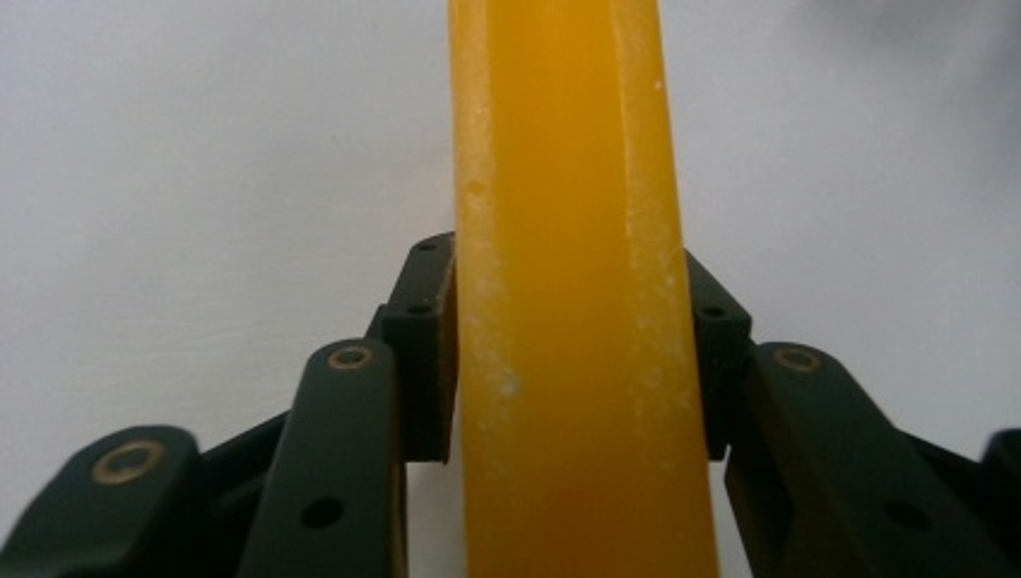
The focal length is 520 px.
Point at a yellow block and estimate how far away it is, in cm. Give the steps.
Position in the image: (586, 490)
Opposite edges: (460, 292), (684, 284)
Apparent size = sqrt((684 - 460)^2 + (292 - 284)^2) = 224 px
Real size ≈ 3.2 cm
Distance = focal length * real size / apparent size = 520 * 3.2 / 224 = 7.4 cm
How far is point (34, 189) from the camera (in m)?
0.127
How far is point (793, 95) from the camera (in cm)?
14.6
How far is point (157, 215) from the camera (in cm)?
12.8
